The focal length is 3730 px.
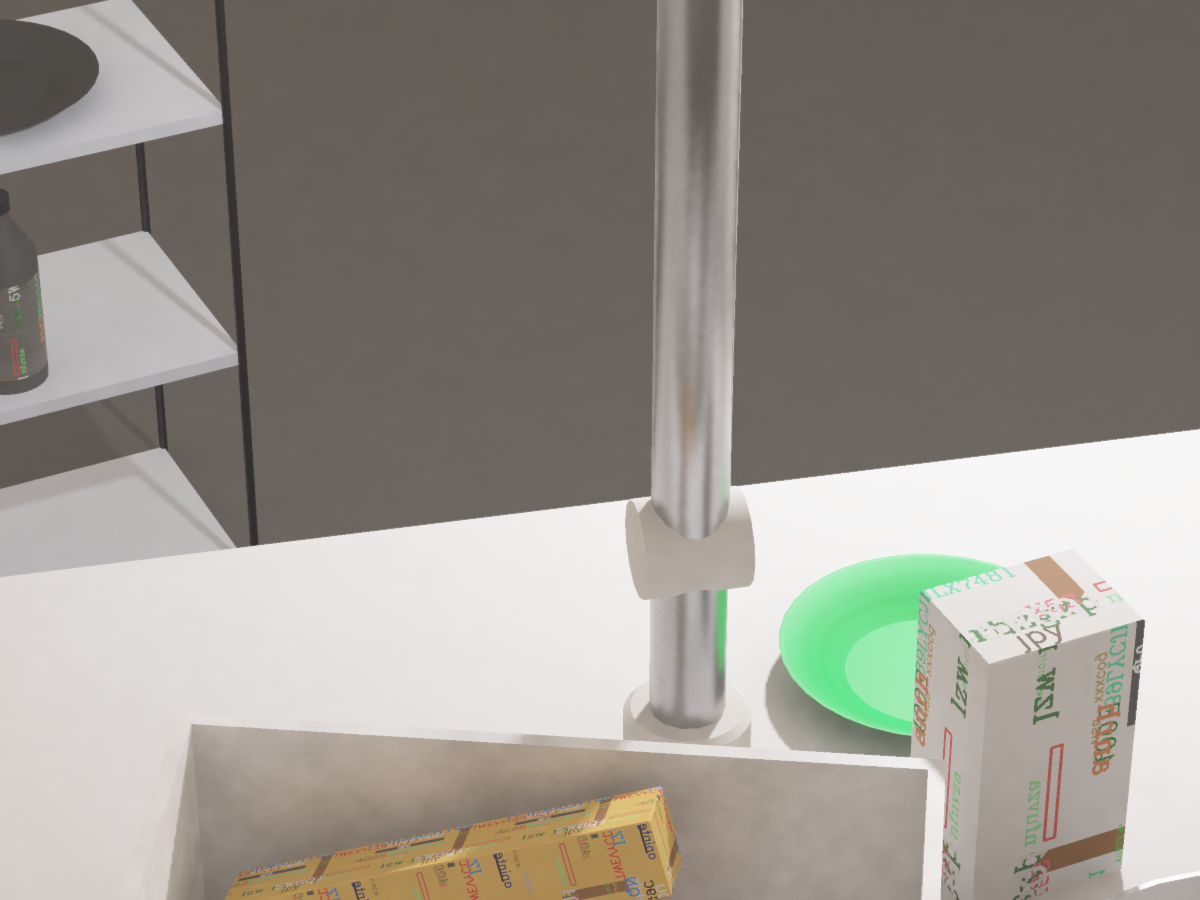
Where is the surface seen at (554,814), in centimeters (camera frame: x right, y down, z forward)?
(-2.2, 17.8, 181.9)

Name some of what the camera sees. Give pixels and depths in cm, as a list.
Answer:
- box (1028, 724): 184.9 cm

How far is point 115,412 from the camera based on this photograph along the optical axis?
12.759 ft

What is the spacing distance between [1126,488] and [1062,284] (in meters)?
1.892

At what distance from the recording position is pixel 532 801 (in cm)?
184.9

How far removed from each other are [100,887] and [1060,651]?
1.669ft

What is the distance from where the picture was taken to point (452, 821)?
6.108 feet

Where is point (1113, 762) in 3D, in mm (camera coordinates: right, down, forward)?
(260, 158, 1890)

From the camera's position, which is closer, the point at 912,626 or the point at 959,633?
the point at 959,633

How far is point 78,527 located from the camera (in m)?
3.690

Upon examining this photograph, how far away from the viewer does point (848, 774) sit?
182.0 cm

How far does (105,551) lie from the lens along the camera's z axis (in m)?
3.655

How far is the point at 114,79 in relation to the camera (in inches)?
133.46

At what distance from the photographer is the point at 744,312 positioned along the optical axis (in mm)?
4054

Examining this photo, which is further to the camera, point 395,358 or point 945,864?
point 395,358

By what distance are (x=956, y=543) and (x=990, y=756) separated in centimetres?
34.8

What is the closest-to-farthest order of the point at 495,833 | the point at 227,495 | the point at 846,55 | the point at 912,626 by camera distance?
the point at 495,833 → the point at 912,626 → the point at 227,495 → the point at 846,55

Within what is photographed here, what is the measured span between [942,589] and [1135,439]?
442mm
